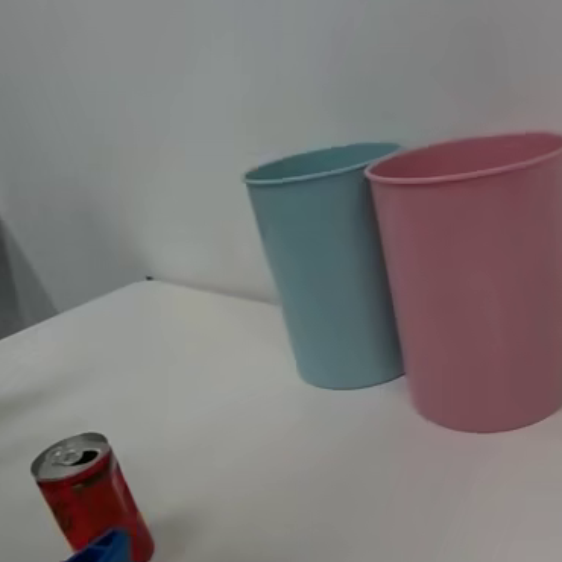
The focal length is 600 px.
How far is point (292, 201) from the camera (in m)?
0.535
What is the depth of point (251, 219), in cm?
85.7
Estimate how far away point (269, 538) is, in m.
0.451
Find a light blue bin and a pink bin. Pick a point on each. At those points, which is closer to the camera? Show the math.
Light blue bin: pixel (318, 230), depth ~ 54.4 cm
Pink bin: pixel (477, 260), depth ~ 44.5 cm
Depths: 44.5 < 54.4
Closer: pink bin
